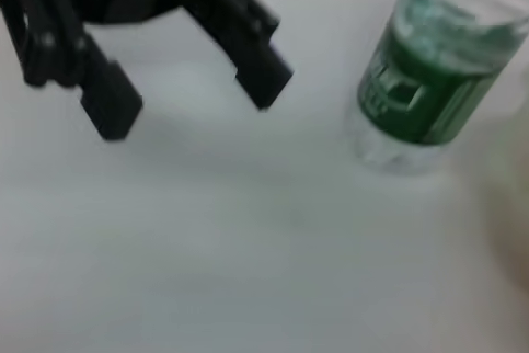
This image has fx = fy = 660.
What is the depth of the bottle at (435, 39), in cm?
29.8
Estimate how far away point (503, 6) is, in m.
0.274
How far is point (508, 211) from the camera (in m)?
0.365
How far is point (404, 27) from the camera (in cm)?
30.4
